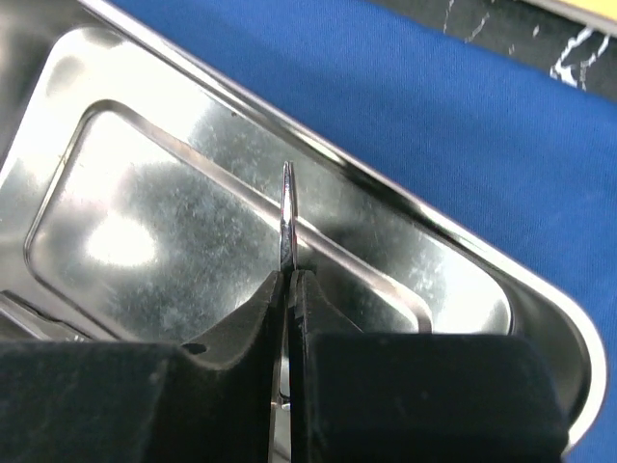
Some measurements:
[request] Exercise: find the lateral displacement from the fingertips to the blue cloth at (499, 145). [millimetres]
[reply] 76 mm to the right
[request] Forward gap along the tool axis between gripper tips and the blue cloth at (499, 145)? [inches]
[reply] 1 in
